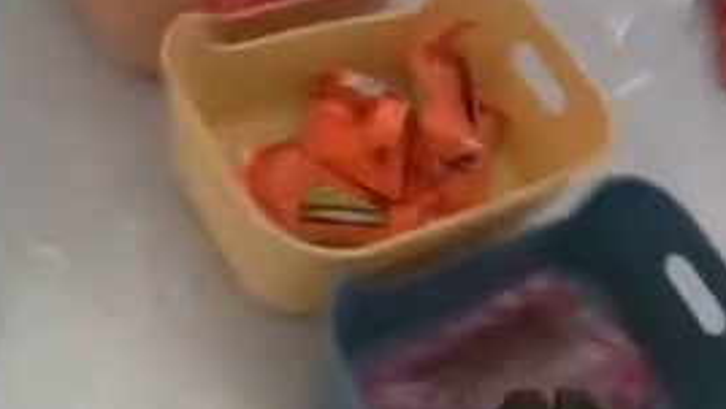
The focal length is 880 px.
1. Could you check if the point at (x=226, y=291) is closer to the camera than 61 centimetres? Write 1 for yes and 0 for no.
1
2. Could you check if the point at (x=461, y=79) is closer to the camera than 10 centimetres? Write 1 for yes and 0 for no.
0
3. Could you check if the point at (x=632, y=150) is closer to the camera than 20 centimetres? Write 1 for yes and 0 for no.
0
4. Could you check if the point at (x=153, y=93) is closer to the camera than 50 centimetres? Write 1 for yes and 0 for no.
1
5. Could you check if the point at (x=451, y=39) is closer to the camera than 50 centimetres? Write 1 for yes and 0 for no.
1
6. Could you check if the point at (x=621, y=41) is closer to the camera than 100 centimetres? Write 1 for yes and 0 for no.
1
